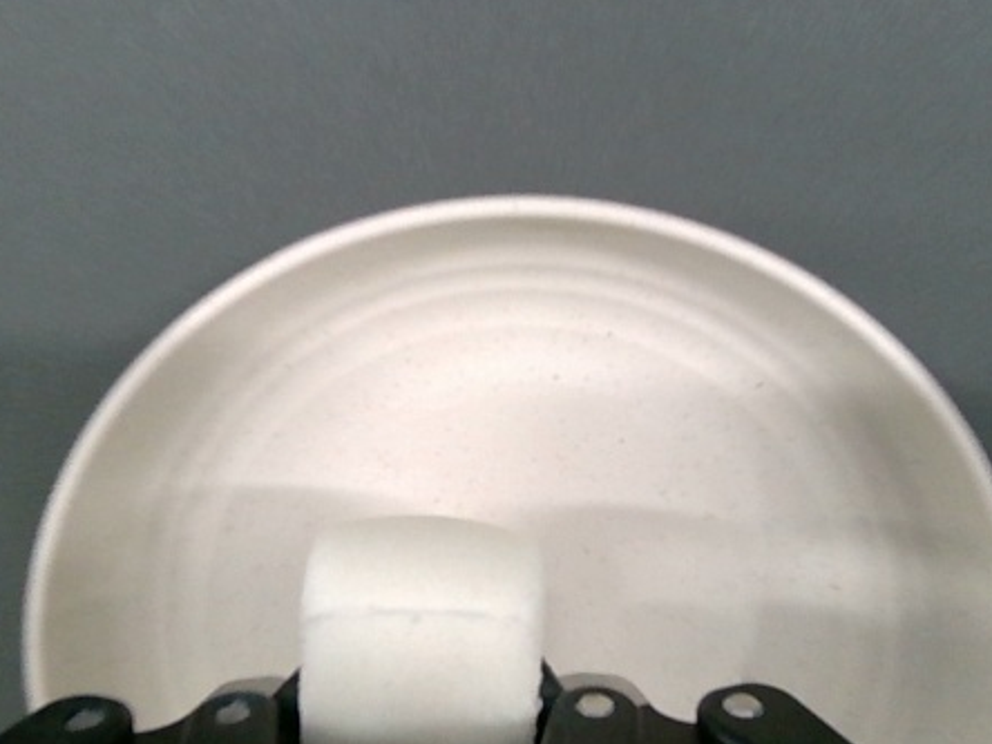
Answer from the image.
Give me the in-plane correction for aiming the gripper at the plate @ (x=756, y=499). Use centimetres. Just the number. Count right and up as positive. Answer: (+6.8, +2.8)
How far to go forward till I'm level with the plate, in centimetres? Just the number. Answer: 2.6
